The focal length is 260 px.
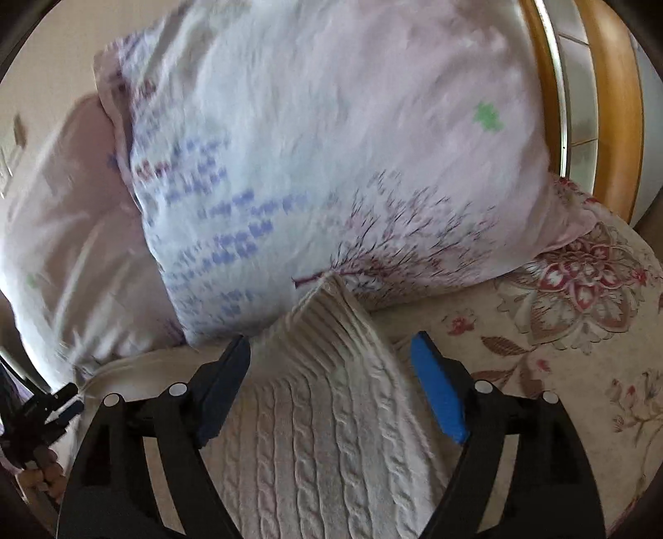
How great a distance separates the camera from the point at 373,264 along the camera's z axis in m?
0.16

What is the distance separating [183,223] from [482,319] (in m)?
0.24

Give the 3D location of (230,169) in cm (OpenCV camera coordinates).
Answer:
(-6.8, -6.7, 15.5)

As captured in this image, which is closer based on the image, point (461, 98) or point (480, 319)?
point (461, 98)

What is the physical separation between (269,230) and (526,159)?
0.20 meters

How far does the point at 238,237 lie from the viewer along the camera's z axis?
16.6 cm

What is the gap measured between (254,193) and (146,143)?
0.418 feet

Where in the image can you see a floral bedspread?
[580,332]

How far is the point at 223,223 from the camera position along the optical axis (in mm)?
165

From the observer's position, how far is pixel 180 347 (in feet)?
0.80

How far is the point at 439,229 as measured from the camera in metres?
0.15

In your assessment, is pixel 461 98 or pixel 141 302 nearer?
pixel 461 98

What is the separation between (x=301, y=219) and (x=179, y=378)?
0.21 m

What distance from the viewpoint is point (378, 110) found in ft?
0.43

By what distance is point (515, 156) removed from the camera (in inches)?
5.22

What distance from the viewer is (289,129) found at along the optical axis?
14.2 cm

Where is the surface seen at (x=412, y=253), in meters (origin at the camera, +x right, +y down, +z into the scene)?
(0.051, -0.010, 0.157)

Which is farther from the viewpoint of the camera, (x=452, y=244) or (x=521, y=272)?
(x=521, y=272)
